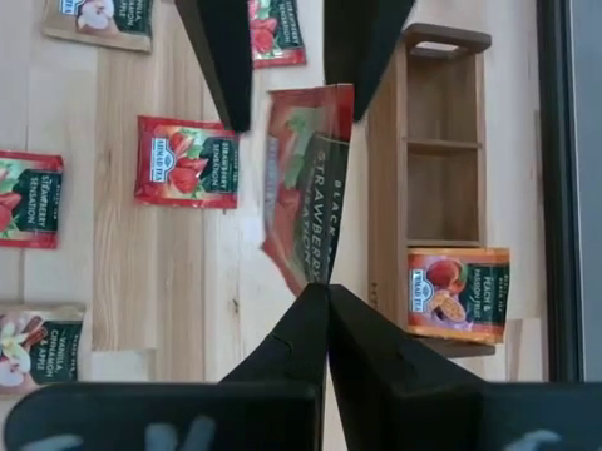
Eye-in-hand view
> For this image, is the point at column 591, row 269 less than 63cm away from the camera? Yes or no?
no
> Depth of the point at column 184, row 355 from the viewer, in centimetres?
29.9cm
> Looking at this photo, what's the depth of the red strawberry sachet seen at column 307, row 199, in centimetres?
11.2cm
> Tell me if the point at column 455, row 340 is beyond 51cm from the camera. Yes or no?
no
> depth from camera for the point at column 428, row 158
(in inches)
14.0in
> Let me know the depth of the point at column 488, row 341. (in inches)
11.6in
